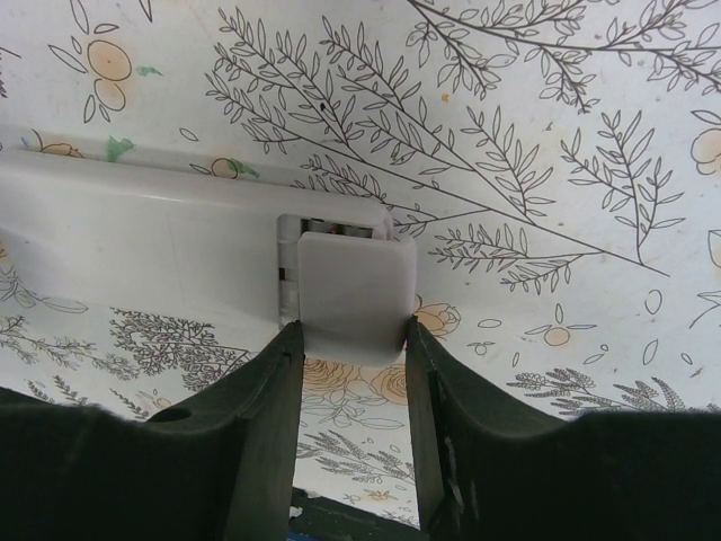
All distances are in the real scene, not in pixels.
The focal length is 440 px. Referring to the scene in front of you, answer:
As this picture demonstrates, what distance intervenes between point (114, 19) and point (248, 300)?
3.50 inches

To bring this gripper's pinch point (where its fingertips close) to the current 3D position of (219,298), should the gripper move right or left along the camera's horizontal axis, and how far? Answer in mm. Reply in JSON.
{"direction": "left", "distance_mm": 47}

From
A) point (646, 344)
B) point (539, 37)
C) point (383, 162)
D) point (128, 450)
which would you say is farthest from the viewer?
point (646, 344)

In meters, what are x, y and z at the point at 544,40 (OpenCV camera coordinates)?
(0.046, -0.059, 0.109)

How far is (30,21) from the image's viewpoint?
0.403 ft

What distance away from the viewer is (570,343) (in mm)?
165

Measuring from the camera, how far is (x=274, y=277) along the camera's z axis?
14.3 cm

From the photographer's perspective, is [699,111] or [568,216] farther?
[568,216]

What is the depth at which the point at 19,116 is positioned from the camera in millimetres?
140

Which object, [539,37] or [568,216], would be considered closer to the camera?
[539,37]

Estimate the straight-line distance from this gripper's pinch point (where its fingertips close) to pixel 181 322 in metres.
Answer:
0.083

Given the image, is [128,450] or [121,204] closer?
[128,450]

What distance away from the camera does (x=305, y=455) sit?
235 millimetres

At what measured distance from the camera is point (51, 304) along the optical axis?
0.191 metres

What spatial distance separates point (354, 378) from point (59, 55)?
0.500ft

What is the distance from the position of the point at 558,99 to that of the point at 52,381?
258 millimetres

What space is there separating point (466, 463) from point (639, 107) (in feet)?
0.348

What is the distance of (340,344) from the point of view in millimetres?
147

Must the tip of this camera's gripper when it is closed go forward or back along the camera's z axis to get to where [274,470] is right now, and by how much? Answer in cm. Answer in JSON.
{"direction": "back", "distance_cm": 6.1}

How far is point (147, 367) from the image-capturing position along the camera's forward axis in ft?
0.683

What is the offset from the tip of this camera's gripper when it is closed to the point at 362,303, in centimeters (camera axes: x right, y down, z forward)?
(0.2, -1.0, -1.2)

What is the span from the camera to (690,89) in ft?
0.365

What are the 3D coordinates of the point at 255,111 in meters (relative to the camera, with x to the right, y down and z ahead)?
(-0.031, -0.048, 0.129)

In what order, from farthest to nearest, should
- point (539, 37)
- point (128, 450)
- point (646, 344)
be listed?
point (646, 344), point (539, 37), point (128, 450)

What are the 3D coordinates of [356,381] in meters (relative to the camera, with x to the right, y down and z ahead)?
(-0.002, 0.046, 0.194)

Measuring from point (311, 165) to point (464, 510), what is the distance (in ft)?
0.341

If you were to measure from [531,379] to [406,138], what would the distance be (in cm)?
11.1
